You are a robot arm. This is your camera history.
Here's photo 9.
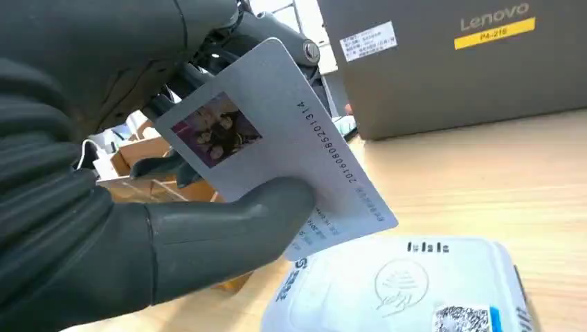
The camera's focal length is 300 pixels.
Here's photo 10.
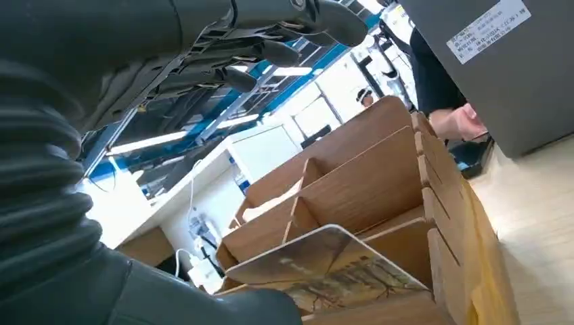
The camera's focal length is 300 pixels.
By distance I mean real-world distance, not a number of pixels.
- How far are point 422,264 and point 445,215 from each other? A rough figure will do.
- About 3 cm.
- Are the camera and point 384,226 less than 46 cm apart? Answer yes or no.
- Yes
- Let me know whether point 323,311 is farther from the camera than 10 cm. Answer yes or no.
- Yes
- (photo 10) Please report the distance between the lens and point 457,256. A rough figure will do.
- The camera is 13 cm from point 457,256.
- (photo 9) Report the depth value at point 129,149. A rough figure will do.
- Depth: 36 cm.
